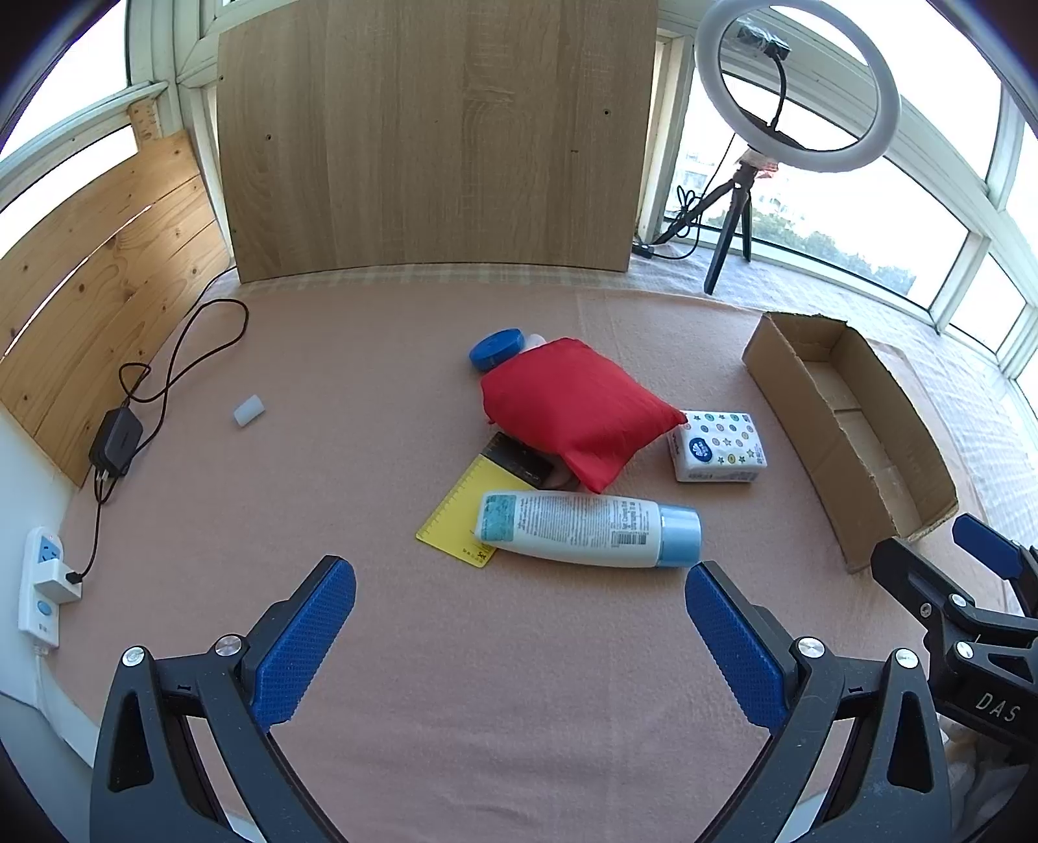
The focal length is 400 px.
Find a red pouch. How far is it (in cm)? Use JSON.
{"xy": [564, 399], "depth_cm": 26.1}
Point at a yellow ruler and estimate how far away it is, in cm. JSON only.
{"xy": [448, 528], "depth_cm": 26.1}
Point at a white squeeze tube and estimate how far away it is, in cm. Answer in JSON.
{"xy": [582, 528], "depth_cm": 23.8}
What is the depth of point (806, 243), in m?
0.559
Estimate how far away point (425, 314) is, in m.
0.399
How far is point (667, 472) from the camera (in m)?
0.296
